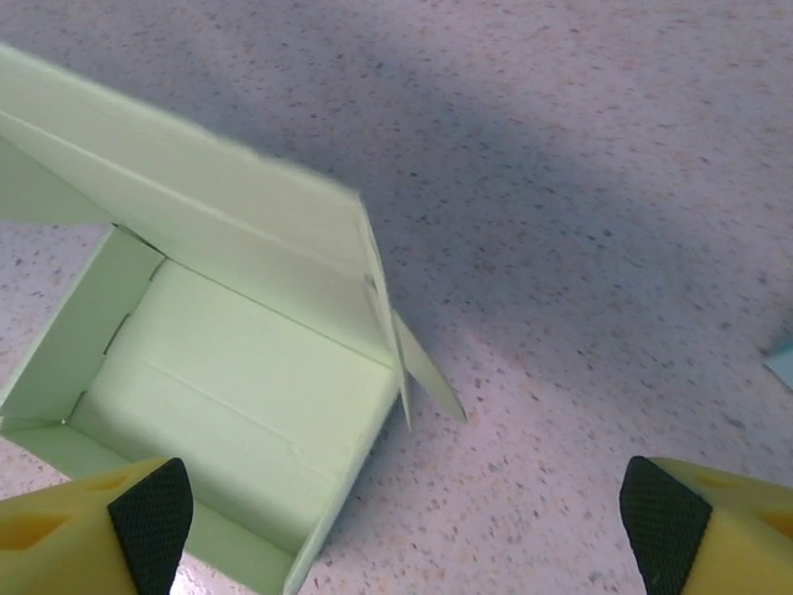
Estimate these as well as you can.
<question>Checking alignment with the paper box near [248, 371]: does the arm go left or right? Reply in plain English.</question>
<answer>Left for the paper box near [248, 371].</answer>
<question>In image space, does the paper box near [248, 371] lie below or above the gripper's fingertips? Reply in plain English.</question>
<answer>In the frame, the paper box near [248, 371] is above the gripper's fingertips.</answer>
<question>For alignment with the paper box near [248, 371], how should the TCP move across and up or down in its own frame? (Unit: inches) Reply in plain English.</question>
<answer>Move the gripper 3.1 inches to the left and 2.8 inches down.</answer>
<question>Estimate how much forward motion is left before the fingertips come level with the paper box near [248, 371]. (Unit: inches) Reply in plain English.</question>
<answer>Looks like 5.6 inches.</answer>
